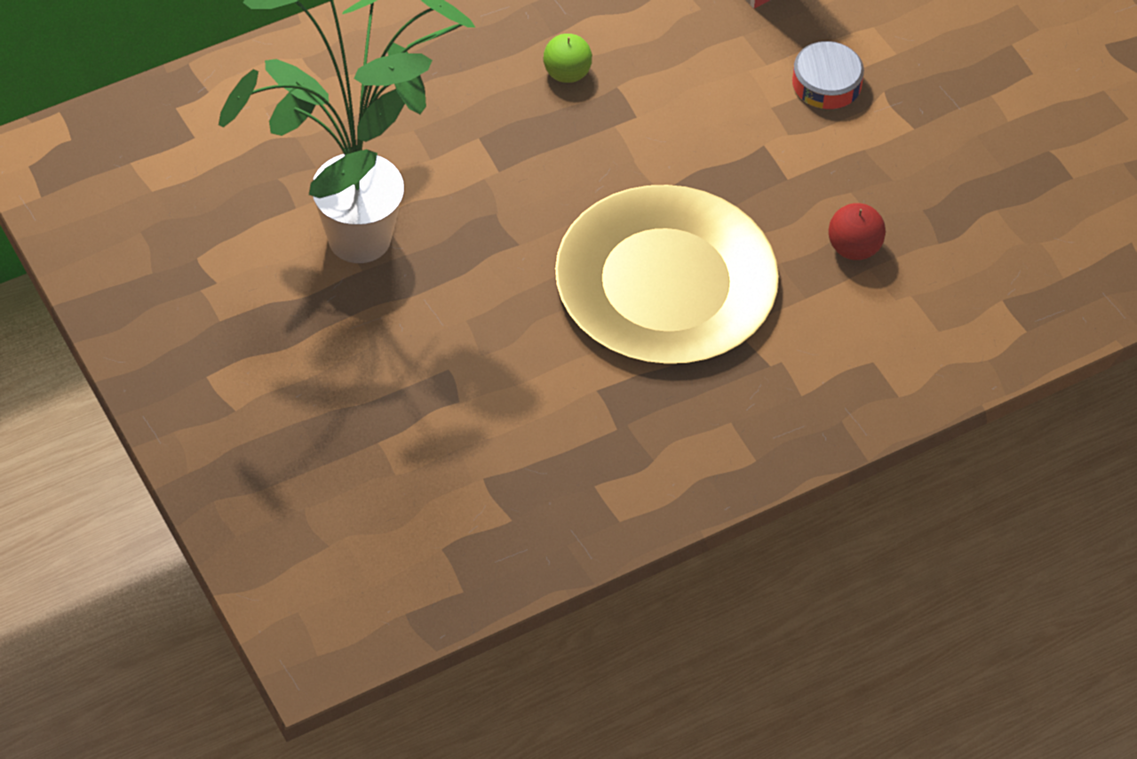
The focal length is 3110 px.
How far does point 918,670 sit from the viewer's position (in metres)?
4.09

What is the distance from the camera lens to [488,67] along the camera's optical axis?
3.79m

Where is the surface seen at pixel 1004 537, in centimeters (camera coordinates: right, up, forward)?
(59.1, -21.4, 421.5)

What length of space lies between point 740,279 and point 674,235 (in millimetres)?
99

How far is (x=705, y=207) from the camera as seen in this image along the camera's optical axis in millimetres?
3658

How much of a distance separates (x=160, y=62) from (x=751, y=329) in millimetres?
1076

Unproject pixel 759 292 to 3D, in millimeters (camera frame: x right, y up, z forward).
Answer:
(220, 100, 3589)

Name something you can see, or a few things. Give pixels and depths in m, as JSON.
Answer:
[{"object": "can", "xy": [828, 75], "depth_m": 3.754}]

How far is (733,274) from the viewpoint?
3614 mm

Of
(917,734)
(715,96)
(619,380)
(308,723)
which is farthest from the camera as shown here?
(917,734)

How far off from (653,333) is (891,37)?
0.55 meters

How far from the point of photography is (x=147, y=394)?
3.50m

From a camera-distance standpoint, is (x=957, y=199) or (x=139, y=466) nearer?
(x=139, y=466)

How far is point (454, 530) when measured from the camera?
340.6 cm

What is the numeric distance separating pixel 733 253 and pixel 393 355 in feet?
1.38

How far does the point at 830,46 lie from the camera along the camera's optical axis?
3.78 meters

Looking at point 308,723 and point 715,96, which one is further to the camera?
point 715,96

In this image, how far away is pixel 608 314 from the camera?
3.57 meters
